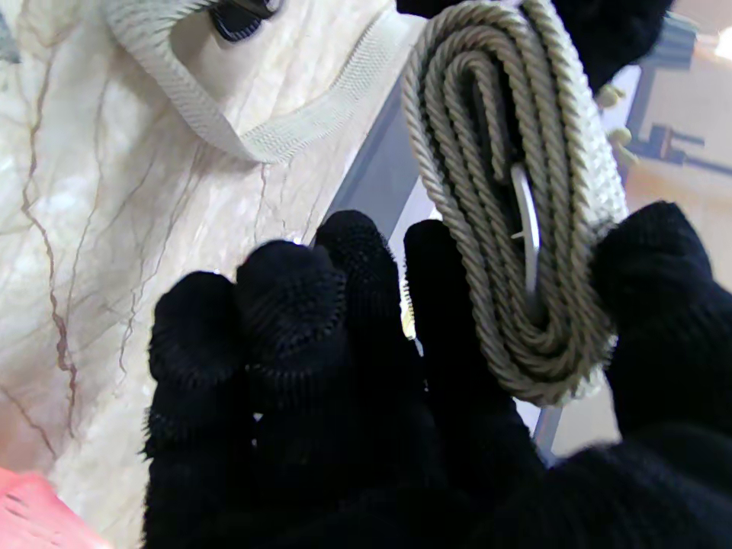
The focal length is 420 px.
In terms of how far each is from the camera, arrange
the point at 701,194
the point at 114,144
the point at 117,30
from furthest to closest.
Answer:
the point at 701,194 > the point at 114,144 > the point at 117,30

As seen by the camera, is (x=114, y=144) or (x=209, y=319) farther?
(x=114, y=144)

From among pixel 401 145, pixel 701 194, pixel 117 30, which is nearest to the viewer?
pixel 117 30

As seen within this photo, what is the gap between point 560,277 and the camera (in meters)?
0.085

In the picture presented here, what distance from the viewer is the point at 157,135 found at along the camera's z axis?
0.230m

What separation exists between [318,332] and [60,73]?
0.581 feet

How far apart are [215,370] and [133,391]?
0.257 meters

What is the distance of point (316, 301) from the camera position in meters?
0.071

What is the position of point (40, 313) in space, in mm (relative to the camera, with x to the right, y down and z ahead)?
(-151, 18, 204)

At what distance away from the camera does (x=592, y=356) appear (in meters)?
0.083

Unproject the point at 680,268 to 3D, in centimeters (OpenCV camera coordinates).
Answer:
(5.4, -0.1, 6.7)

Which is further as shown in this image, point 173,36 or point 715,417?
point 173,36

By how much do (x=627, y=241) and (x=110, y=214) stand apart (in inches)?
9.14

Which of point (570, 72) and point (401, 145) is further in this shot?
point (401, 145)

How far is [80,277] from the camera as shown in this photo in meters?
0.218

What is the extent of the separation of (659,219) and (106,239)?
24.1cm

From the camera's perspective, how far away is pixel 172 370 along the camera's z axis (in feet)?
0.250

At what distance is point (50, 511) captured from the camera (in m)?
0.176

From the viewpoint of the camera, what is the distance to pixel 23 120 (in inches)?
6.59

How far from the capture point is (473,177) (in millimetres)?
94

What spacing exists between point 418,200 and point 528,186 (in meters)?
0.391

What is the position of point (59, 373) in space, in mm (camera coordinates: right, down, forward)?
(-159, 52, 228)

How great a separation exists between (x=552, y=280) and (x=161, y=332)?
3.11 inches
